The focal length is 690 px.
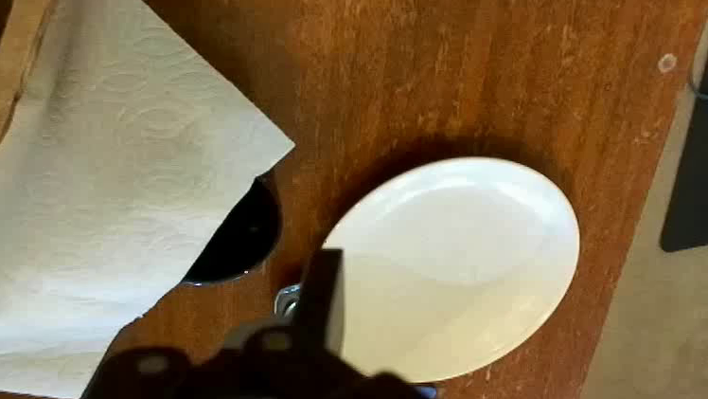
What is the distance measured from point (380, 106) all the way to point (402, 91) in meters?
0.018

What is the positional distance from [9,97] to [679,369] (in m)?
2.056

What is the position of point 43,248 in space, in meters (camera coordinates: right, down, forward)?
(-0.179, 0.029, 0.414)

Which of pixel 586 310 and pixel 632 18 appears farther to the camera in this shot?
pixel 586 310

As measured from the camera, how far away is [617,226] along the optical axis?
591 millimetres

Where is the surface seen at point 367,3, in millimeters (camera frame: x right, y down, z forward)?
(9, -124, 439)

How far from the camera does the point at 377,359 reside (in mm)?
576

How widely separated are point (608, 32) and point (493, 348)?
0.934ft

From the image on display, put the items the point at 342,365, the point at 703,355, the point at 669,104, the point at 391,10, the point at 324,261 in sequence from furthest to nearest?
the point at 703,355 > the point at 669,104 > the point at 391,10 > the point at 324,261 > the point at 342,365

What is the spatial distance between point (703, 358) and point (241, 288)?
1851 millimetres

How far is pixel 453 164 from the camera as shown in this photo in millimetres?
492

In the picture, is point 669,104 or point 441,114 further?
point 669,104

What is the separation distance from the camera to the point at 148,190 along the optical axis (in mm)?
367

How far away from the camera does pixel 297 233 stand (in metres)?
0.524

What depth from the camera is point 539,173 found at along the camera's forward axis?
0.512 m

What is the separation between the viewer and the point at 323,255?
151mm

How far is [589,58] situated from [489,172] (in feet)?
0.358

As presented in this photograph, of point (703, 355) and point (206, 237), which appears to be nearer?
point (206, 237)

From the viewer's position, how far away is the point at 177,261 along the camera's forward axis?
394 mm

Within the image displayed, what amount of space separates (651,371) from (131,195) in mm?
1923

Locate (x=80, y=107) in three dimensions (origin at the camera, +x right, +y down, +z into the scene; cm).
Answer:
(-14.6, -4.9, 38.4)

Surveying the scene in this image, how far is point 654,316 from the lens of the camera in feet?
5.956

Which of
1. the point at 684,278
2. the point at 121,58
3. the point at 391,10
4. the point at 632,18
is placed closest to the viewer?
the point at 121,58
